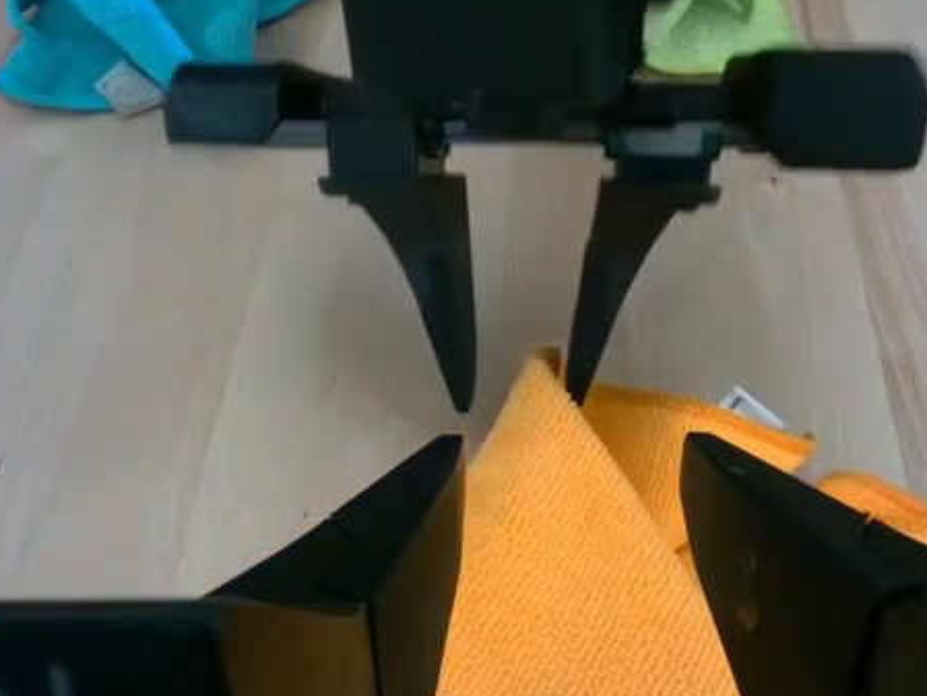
(1) Which sideways direction is toward the teal towel at (110,29) for the gripper, left or right?
Solution: Left.
(2) Suppose the gripper slides to the right. Is it moving toward the white care label at (126,89)?
Solution: No.
(3) Straight-line check: does the cloth at (581,639) lie within 100 mm of the fingertips?
Solution: Yes.
(4) On the screen, to get to the white care label at (126,89), which vertical direction does the cloth at (581,639) need to take?
Solution: Up.
(5) Is 500 mm forward too far, in the sense that the gripper's fingertips would go past the white care label at (126,89)?
Solution: Yes.
(6) Quick question: up or down in the image to get the gripper away from the teal towel at (110,29)?
Solution: Down.
